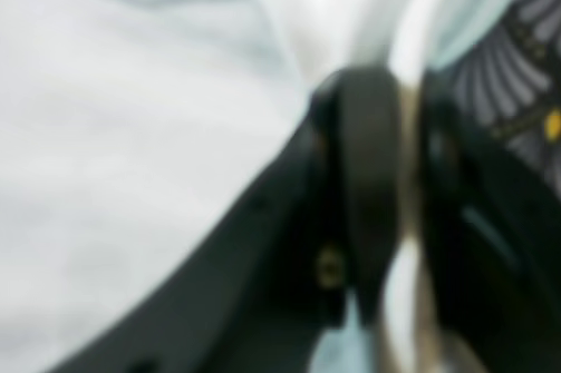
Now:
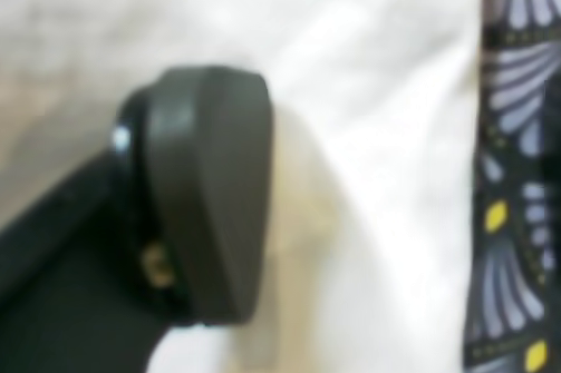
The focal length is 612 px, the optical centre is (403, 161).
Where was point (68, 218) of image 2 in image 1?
on the gripper
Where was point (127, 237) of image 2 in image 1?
on the gripper
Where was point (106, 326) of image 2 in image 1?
on the gripper
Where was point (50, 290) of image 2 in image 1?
on the gripper
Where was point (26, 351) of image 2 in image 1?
on the gripper
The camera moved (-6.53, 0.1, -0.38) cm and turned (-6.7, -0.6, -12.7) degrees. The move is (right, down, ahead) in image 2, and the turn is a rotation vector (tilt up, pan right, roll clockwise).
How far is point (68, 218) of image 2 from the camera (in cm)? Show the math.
In image 1: it moves with the camera, so can't triangulate
Depth by eye ≈ 7.5 cm
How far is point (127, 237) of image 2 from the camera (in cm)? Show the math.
In image 1: it moves with the camera, so can't triangulate
Depth by eye ≈ 8.2 cm
